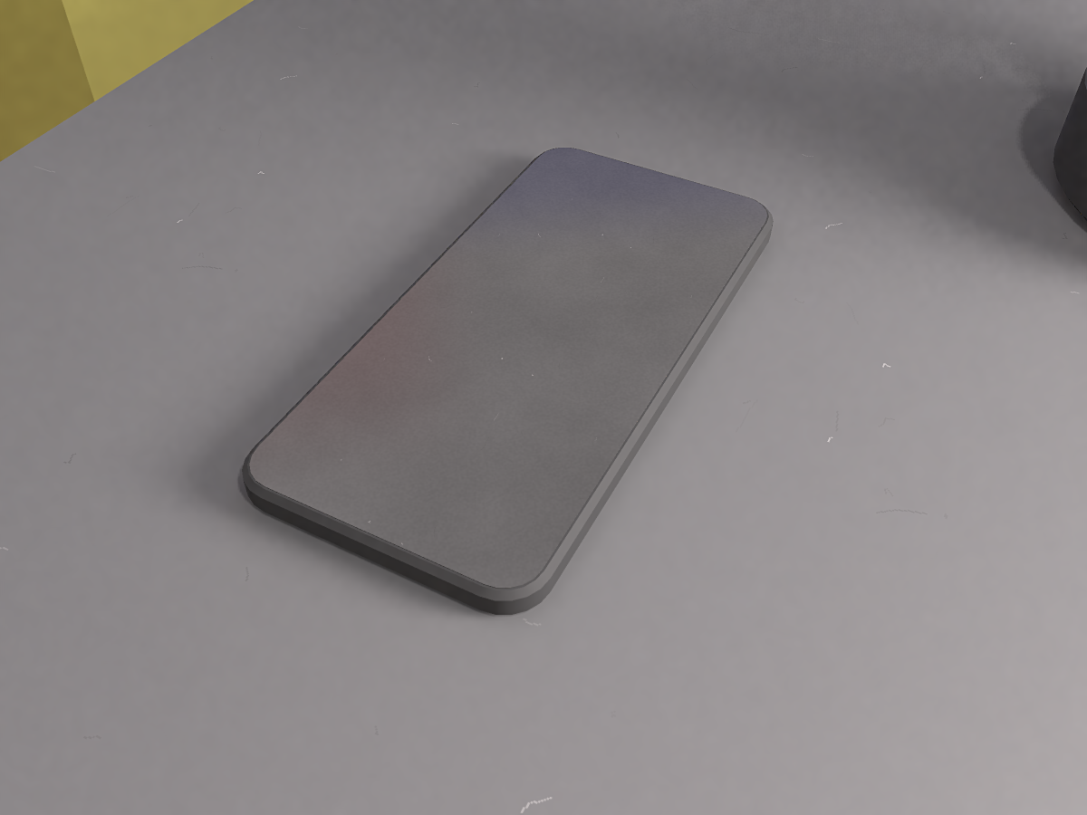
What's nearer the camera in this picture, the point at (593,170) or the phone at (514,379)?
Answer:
The phone at (514,379).
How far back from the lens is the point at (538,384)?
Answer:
Around 10.1 inches.
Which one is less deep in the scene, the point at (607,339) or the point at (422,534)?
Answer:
The point at (422,534).
